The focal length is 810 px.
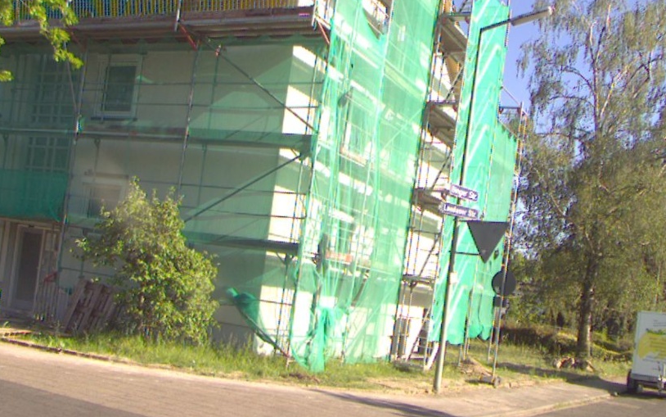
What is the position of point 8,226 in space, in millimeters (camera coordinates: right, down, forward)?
(-8177, 431, 20111)

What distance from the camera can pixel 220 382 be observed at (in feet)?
37.8

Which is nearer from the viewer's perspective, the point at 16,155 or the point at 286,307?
the point at 286,307

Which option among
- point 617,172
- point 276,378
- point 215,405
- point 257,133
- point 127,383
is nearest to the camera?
point 215,405

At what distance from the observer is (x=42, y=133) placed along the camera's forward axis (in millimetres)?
18436

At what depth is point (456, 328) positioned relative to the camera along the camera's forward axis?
20560 mm

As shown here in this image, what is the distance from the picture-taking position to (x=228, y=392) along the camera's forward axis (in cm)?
1054

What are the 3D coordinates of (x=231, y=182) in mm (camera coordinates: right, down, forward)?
(-2155, -511, 17106)

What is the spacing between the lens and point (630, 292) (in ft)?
105

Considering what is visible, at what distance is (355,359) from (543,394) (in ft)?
16.2

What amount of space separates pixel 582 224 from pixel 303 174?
64.7 ft

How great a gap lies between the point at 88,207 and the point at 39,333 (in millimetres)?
3616

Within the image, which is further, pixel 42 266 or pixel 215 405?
pixel 42 266

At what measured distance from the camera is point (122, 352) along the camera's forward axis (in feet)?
44.4

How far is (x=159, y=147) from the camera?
18178mm

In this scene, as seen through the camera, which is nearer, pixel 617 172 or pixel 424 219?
pixel 424 219

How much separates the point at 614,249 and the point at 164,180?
2173 cm

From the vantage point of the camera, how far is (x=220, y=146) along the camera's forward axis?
16830 millimetres

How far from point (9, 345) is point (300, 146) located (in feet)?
20.5

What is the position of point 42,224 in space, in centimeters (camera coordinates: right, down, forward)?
(-689, 37, 1891)

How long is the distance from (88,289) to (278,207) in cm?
443

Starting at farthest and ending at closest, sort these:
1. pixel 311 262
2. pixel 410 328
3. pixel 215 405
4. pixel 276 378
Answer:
1. pixel 410 328
2. pixel 311 262
3. pixel 276 378
4. pixel 215 405

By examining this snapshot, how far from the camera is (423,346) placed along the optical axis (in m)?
22.7
